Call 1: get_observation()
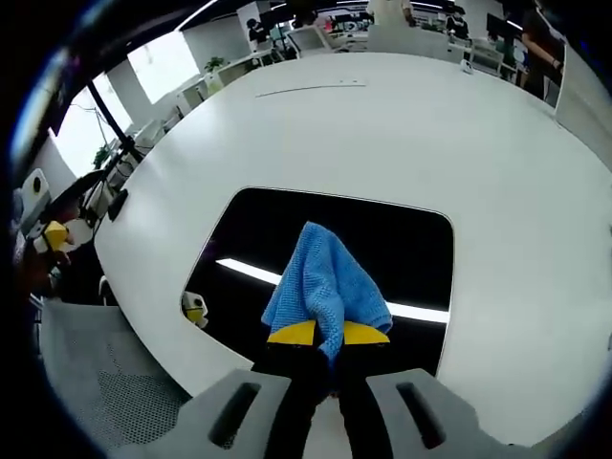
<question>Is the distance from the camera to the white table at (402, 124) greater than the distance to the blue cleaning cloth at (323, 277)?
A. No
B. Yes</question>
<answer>B</answer>
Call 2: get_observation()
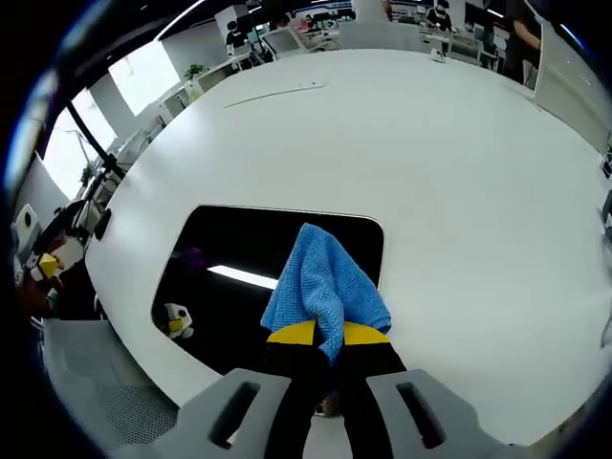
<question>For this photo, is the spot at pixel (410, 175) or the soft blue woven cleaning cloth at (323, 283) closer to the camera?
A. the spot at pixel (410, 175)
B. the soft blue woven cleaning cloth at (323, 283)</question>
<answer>B</answer>
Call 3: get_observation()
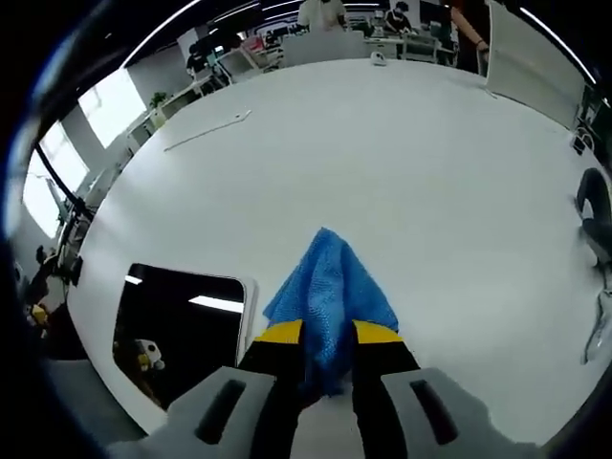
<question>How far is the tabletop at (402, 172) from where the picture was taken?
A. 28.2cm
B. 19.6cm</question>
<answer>B</answer>
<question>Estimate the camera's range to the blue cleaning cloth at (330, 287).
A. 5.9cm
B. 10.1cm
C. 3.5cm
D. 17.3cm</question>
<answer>B</answer>
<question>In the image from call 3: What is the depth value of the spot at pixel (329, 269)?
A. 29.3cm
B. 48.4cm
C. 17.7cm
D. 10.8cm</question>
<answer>D</answer>
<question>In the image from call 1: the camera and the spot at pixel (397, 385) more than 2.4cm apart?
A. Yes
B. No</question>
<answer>A</answer>
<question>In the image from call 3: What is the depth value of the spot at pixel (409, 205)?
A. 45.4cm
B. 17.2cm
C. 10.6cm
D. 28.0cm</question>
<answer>B</answer>
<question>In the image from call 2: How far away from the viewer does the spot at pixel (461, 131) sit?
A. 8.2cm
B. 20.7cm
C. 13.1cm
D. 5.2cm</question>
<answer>B</answer>
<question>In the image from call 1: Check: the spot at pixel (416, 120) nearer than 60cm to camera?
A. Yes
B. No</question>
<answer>A</answer>
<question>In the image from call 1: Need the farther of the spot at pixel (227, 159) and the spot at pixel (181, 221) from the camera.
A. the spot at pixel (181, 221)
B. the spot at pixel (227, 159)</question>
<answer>B</answer>
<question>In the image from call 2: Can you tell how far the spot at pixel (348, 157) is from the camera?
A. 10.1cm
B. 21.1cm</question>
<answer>B</answer>
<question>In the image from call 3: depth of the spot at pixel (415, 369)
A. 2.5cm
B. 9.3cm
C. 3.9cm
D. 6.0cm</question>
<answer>D</answer>
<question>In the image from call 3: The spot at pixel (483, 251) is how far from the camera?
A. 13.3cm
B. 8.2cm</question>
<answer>A</answer>
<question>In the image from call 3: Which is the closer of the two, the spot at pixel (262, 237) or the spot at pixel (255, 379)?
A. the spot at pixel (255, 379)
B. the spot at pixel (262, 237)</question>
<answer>A</answer>
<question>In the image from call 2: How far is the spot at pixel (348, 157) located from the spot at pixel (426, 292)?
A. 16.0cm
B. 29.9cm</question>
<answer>A</answer>
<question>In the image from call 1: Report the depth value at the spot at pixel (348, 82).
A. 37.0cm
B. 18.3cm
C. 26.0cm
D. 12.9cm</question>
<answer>A</answer>
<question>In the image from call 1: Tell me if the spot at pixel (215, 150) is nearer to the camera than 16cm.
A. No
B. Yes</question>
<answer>A</answer>
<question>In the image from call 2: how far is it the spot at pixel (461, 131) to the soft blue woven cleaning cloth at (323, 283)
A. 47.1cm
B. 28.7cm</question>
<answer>B</answer>
